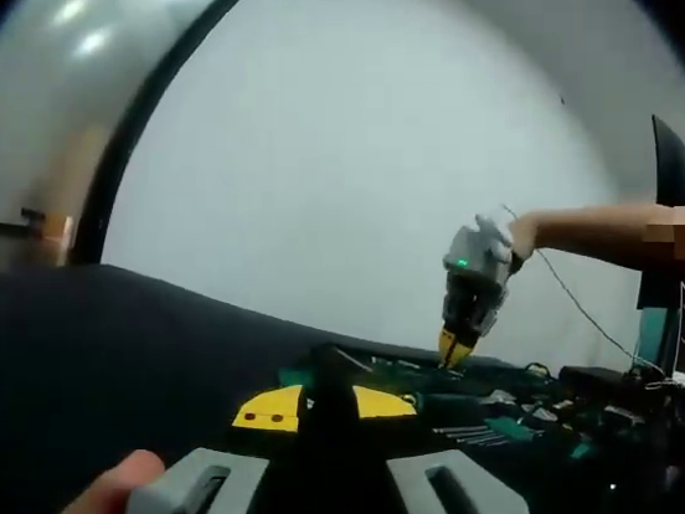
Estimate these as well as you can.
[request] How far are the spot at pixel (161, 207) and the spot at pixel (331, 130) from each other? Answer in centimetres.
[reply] Approximately 42.2 centimetres
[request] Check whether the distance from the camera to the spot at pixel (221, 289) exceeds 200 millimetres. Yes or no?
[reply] Yes
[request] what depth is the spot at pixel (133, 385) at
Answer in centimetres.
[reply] Approximately 12.5 centimetres
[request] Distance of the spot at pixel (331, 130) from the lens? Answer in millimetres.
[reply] Approximately 568 millimetres
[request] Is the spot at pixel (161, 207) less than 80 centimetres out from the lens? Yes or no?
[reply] Yes
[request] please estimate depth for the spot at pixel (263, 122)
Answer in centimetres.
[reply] Approximately 52.2 centimetres
